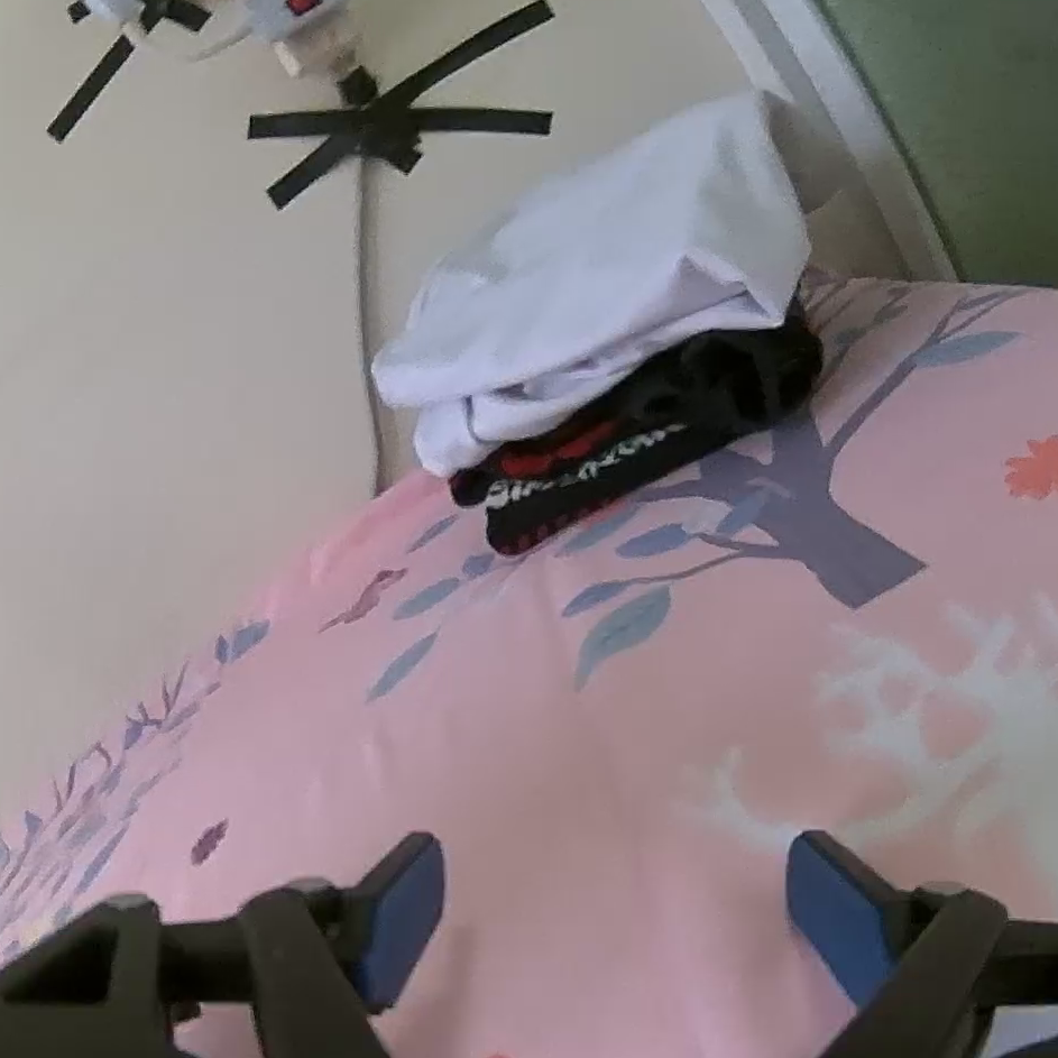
Input: On which side should I place a label so it stays clear of the dark garment at (711, 391), right or left?
Output: left
Input: The dark garment at (711, 391) would end up on which side, right or left, if the picture were turned through 360°?
Output: right
